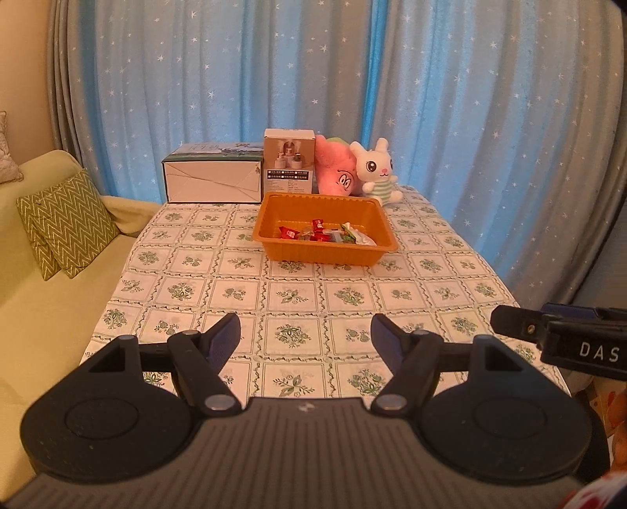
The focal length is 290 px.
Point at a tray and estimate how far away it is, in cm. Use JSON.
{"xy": [281, 209], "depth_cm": 70.3}
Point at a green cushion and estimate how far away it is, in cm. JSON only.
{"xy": [70, 216], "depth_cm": 94.2}
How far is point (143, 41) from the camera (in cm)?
84.6
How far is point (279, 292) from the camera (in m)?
0.52
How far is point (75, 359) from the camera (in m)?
0.66
